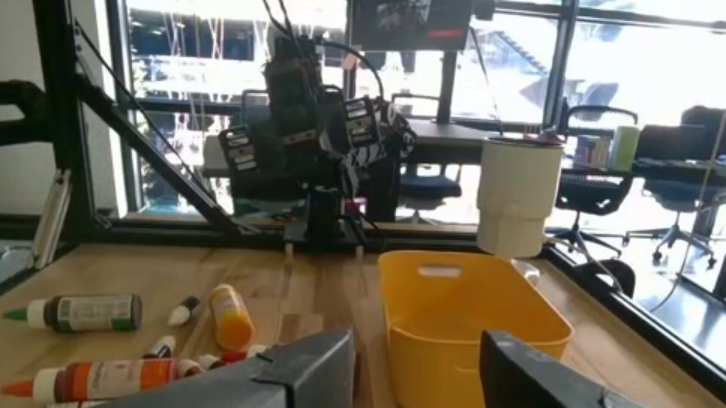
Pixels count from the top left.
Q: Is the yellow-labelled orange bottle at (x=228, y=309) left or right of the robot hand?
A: left
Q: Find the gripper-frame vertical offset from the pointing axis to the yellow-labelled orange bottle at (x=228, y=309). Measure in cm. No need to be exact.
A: 15 down
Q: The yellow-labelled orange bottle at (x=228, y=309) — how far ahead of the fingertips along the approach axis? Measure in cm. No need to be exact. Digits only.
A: 33
